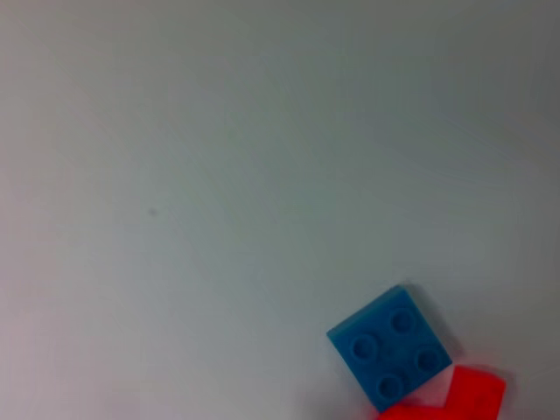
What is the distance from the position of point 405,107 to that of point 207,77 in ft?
0.230

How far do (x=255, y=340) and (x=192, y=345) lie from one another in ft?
0.072

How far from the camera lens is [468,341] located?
19.1cm

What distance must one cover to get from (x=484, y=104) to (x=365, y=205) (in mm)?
56

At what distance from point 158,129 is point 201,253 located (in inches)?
1.77

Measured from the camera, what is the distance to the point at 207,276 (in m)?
0.183

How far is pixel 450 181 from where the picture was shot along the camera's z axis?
19.0 cm

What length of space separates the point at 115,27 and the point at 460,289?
0.150m

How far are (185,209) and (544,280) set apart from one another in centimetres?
13.1

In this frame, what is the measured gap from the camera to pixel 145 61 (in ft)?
0.593

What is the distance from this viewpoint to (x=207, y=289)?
0.183 m

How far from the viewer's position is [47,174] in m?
0.178

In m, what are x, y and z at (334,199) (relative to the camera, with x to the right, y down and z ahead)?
(0.017, -0.005, 0.187)

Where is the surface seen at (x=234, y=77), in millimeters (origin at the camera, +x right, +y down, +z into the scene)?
(-17, -47, 184)

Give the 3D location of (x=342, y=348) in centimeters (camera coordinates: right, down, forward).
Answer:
(1.9, 4.5, 17.8)

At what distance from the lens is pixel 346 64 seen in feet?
0.614

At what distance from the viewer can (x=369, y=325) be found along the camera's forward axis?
178mm

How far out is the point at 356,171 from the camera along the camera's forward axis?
0.615 feet
